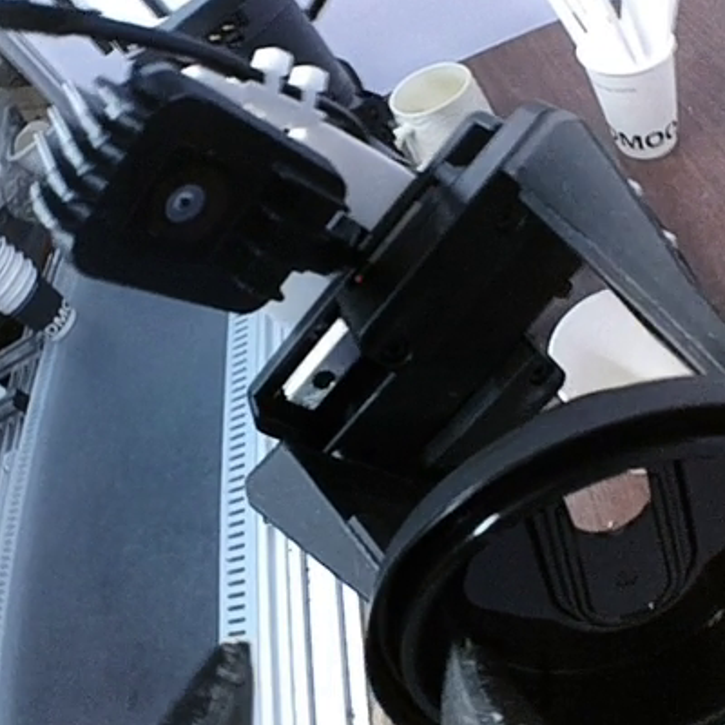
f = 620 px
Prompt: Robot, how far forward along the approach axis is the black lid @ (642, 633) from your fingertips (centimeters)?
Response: Looks like 1.1 centimeters.

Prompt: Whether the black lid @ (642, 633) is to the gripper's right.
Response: Yep.

